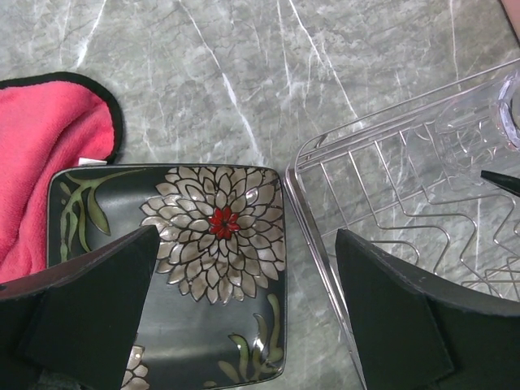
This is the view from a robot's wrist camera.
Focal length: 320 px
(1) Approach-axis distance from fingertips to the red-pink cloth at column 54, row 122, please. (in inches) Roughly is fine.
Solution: Close to 5 in.
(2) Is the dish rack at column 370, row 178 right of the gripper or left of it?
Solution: Right, as far as I can tell.
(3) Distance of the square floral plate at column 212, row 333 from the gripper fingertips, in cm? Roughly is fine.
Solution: The fingertips are 17 cm from the square floral plate at column 212, row 333.
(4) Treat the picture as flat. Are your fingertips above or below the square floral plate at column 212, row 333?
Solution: In the picture, the fingertips are above the square floral plate at column 212, row 333.
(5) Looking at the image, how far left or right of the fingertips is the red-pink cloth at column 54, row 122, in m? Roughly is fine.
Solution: Probably 0.16 m to the left.
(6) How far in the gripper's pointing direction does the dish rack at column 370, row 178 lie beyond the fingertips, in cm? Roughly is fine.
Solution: That'd be 15 cm.
